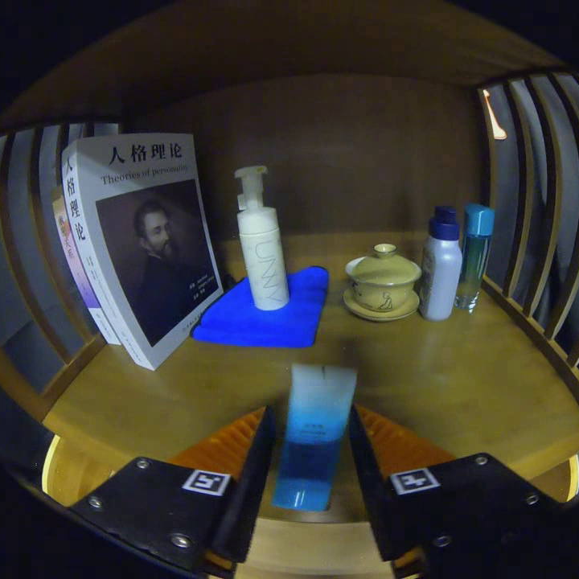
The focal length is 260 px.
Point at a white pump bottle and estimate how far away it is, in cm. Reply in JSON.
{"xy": [262, 246], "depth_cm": 27.1}
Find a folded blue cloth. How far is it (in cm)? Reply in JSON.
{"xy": [261, 318], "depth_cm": 28.2}
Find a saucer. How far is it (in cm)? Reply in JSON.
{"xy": [383, 315], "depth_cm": 27.3}
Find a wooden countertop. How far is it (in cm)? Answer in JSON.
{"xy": [446, 378], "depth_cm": 19.9}
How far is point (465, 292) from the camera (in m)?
0.282
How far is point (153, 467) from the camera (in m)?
0.063
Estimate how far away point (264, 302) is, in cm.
30.2
